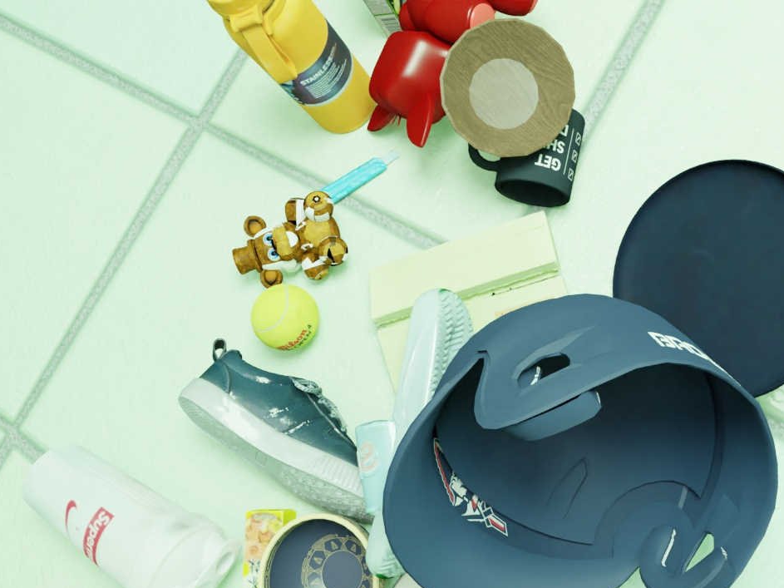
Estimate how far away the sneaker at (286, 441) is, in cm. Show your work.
Edges: (185, 386), (370, 518)
Actual size across the view ~ 21.2 cm
Apparent size = sqrt((370 - 185)**2 + (518 - 386)**2) = 227 px
Focal length ~ 760 px
Depth = focal length * actual size / apparent size = 760 * 21.2 / 227 = 71.0 cm
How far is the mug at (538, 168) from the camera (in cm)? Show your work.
Edges: (467, 151), (580, 151)
Actual size across the view ~ 10.4 cm
Apparent size = 580 - 467 = 113 px
Depth = focal length * actual size / apparent size = 760 * 10.4 / 113 = 69.9 cm
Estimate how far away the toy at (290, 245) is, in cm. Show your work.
Edges: (234, 263), (338, 227)
Actual size across the view ~ 11.0 cm
Apparent size = sqrt((338 - 234)**2 + (263 - 227)**2) = 110 px
Depth = focal length * actual size / apparent size = 760 * 11.0 / 110 = 76.0 cm
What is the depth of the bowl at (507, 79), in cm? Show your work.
Edges: (507, 18), (507, 157)
Actual size across the view ~ 12.0 cm
Apparent size = 157 - 18 = 139 px
Depth = focal length * actual size / apparent size = 760 * 12.0 / 139 = 65.6 cm
